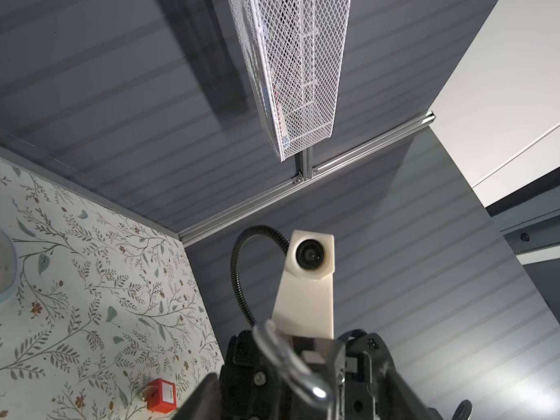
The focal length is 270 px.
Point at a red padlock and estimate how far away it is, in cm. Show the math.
Pixel: (160, 389)
Edges: (145, 396), (175, 395)
Span in the image = √((175 − 145)² + (396 − 395)²) = 30 px
Real span ≈ 4.5 cm
Distance from the camera = focal length × real span / span in the image = 270 × 4.5 / 30 = 40.5 cm
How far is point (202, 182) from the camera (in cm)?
69.7
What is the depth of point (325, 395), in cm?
10.3
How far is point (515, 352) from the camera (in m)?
0.790
